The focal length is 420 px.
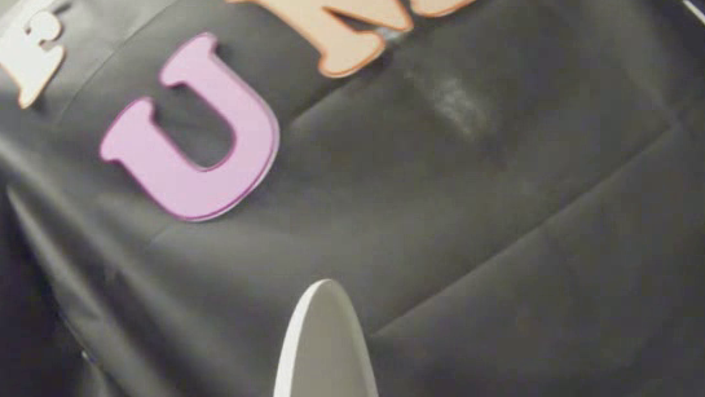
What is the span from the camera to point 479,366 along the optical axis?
57.9 cm

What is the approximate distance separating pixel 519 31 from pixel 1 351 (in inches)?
38.68

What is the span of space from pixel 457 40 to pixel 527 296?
18.59 inches

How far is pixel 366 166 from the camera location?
2.078 ft

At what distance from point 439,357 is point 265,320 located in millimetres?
287

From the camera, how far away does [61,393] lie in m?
0.41

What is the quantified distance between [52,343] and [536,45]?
954 millimetres

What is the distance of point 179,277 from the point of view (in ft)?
2.17

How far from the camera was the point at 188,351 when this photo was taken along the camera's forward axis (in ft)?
1.95

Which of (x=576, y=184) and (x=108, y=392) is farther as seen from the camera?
(x=576, y=184)

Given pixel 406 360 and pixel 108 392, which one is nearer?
pixel 108 392

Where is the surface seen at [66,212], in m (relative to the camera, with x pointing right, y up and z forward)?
(-0.564, 0.001, 0.696)

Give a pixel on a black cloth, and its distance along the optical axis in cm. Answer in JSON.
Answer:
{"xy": [496, 247], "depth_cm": 59.2}

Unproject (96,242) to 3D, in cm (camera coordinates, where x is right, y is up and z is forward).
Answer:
(-47.4, -7.1, 67.1)

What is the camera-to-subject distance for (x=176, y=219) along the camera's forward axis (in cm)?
68.0

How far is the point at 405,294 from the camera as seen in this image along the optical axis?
608 millimetres

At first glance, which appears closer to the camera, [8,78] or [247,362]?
[247,362]

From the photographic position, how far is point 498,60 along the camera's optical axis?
2.006 ft
